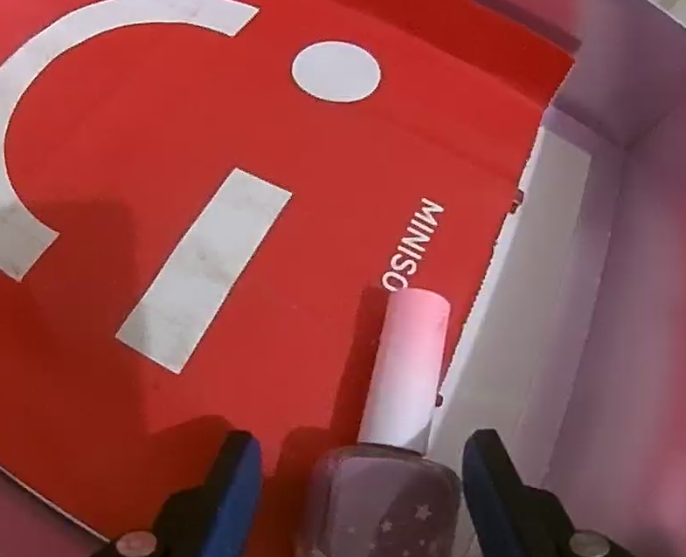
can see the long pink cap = yes
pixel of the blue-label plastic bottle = not visible
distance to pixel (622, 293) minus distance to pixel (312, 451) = 2cm
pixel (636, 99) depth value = 18cm
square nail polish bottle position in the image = (379, 528)
